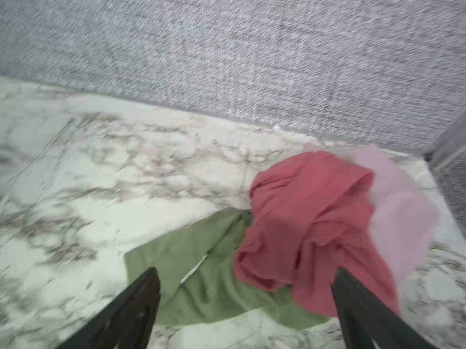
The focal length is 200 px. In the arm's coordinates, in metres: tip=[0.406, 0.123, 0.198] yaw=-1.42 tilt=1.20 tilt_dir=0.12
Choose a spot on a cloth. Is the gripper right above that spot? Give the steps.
Cloth: at (195, 241)
Spot straight below the gripper: (234, 324)
Offset right in the image ≈ -0.056 m
Offset up in the image ≈ 0.079 m
Image right, in the arm's axes = (cos(yaw), sin(yaw)) = (cos(-1.42), sin(-1.42)) = (0.150, -0.989)
Image up, in the arm's axes = (-sin(yaw), cos(yaw)) = (0.989, 0.150)
Move = offset right * image right + offset up * image up = -0.056 * (0.150, -0.989) + 0.079 * (0.989, 0.150) = (0.070, 0.067) m
New position = tip + move = (0.406, 0.123) + (0.070, 0.067) = (0.476, 0.190) m
Length of the move = sqrt(0.070^2 + 0.067^2) = 0.097 m
Lined up (within 0.02 m)? 0.097 >= 0.02, so no
